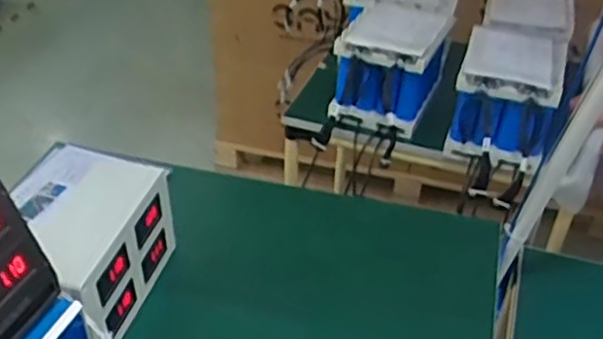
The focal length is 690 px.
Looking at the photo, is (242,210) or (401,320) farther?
(242,210)

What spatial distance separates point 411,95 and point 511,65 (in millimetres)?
191

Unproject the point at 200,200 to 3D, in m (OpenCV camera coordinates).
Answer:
(-0.161, 0.051, 1.088)

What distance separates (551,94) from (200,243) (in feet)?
2.05

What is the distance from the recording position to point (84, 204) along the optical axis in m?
1.10

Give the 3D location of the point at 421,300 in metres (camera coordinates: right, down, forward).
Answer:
(0.175, 0.191, 0.987)

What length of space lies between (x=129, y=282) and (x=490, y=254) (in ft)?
1.79

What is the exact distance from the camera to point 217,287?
0.96 m

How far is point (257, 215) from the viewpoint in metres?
1.08

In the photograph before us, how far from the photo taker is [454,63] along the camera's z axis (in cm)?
158.4

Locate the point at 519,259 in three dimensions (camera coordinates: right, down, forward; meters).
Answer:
(0.348, 0.146, 1.096)

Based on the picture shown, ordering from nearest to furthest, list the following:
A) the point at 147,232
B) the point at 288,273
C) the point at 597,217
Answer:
the point at 147,232 → the point at 288,273 → the point at 597,217

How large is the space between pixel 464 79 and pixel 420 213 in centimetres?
25.4

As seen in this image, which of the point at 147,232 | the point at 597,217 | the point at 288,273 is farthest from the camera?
the point at 597,217

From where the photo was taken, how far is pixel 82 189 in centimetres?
111.2

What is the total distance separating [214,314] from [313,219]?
0.23 m

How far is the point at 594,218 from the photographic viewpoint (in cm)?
205.7

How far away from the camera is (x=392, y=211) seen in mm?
1071

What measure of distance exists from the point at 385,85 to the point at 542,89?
0.899 ft

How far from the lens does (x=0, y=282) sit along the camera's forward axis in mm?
658

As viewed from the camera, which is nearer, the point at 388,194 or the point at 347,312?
the point at 347,312

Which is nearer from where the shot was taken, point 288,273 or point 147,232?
point 147,232

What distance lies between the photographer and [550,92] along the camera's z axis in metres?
1.16
